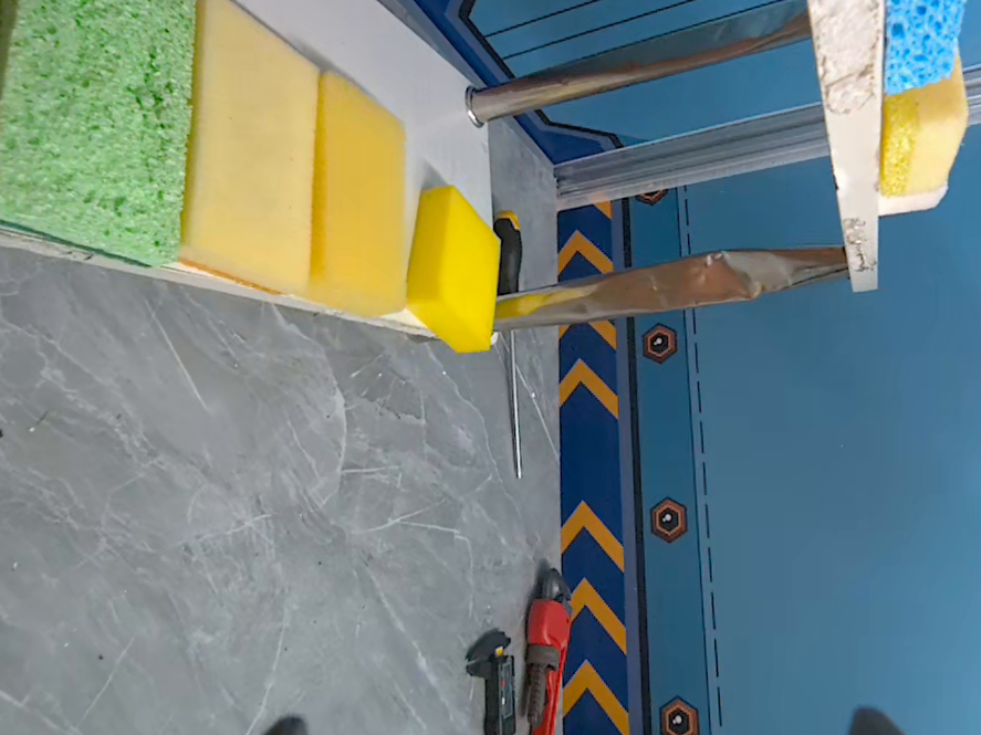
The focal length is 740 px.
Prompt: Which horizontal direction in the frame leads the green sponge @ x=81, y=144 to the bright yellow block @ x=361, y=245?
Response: right

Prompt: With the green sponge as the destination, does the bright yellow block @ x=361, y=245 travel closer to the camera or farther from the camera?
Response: closer

